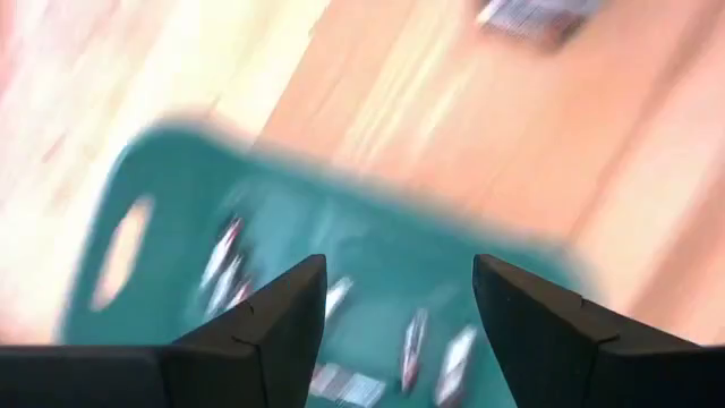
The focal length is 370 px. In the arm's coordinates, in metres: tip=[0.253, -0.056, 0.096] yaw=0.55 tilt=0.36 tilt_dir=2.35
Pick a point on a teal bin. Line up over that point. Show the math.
Teal bin: pixel (393, 244)
Where the gripper would land: (399, 240)
Error right in the image: about -0.004 m
Error up in the image: about -0.002 m
Image right, in the arm's axes = (cos(yaw), sin(yaw)) = (cos(0.55), sin(0.55)) = (0.853, 0.523)
Image up, in the arm's axes = (-sin(yaw), cos(yaw)) = (-0.523, 0.853)
Move = error right * image right + error up * image up = -0.004 * (0.853, 0.523) + (-0.002) * (-0.523, 0.853) = (-0.002, -0.004) m
Target = tip + move = (0.253, -0.056) + (-0.002, -0.004) = (0.251, -0.060) m
Distance to move = sqrt((-0.002)^2 + (-0.004)^2) = 0.004 m
Already lined up (within 0.02 m)? 0.004 < 0.02, so yes
